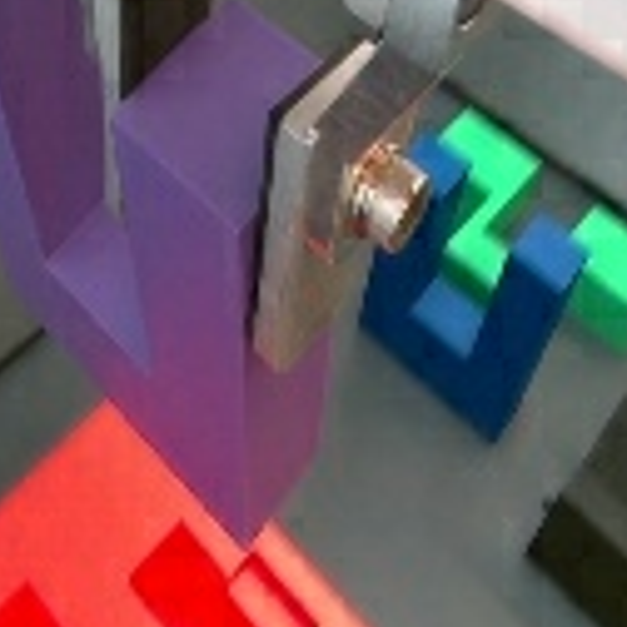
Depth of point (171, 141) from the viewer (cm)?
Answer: 13.6 centimeters
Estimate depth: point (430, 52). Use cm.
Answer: 11.3 centimeters
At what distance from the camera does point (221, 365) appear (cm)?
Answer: 15.9 centimeters
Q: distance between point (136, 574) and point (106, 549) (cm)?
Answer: 1.6 centimeters
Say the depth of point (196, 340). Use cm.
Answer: 16.1 centimeters
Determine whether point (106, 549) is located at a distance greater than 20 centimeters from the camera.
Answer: yes
